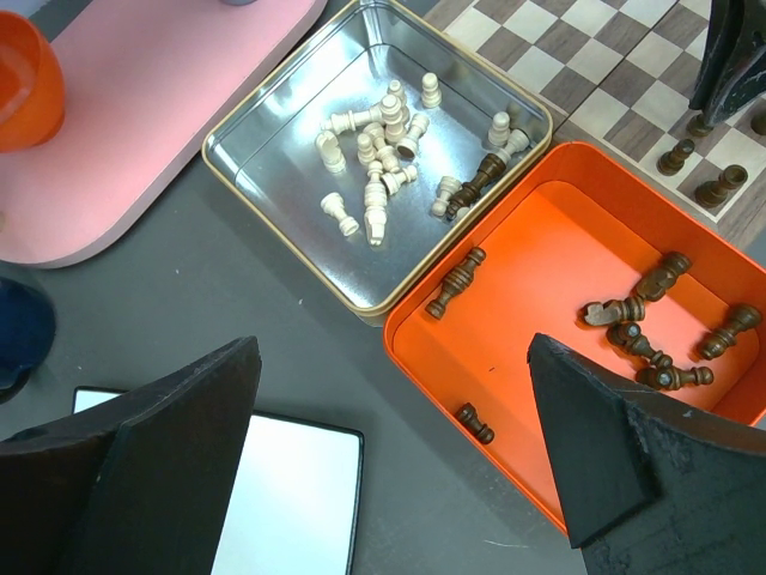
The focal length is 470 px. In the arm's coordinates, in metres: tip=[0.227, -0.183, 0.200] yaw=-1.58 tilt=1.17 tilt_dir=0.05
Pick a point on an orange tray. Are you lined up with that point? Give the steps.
Orange tray: pixel (572, 236)
Where the gripper would land if it went straight down: (423, 384)
Error right in the picture ≈ 0.104 m
Error up in the picture ≈ 0.108 m
Picture right, in the arm's axes = (cos(yaw), sin(yaw)) = (cos(-1.58), sin(-1.58)) = (-0.009, -1.000)
Picture up, in the arm's axes = (-sin(yaw), cos(yaw)) = (1.000, -0.009)
Move = error right * picture right + error up * picture up = 0.104 * (-0.009, -1.000) + 0.108 * (1.000, -0.009) = (0.107, -0.105) m
Target = tip + move = (0.227, -0.183) + (0.107, -0.105) = (0.334, -0.288) m
Distance to move = sqrt(0.107^2 + (-0.105)^2) = 0.150 m
Lined up (within 0.02 m)? 0.150 >= 0.02, so no
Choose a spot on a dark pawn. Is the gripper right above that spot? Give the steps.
Dark pawn: pixel (711, 194)
Where the gripper would land if it went straight down: (423, 384)
Error right in the picture ≈ 0.184 m
Error up in the picture ≈ 0.120 m
Picture right, in the arm's axes = (cos(yaw), sin(yaw)) = (cos(-1.58), sin(-1.58)) = (-0.009, -1.000)
Picture up, in the arm's axes = (-sin(yaw), cos(yaw)) = (1.000, -0.009)
Move = error right * picture right + error up * picture up = 0.184 * (-0.009, -1.000) + 0.120 * (1.000, -0.009) = (0.118, -0.185) m
Target = tip + move = (0.227, -0.183) + (0.118, -0.185) = (0.345, -0.368) m
Distance to move = sqrt(0.118^2 + (-0.185)^2) = 0.219 m
Lined up (within 0.02 m)? 0.219 >= 0.02, so no
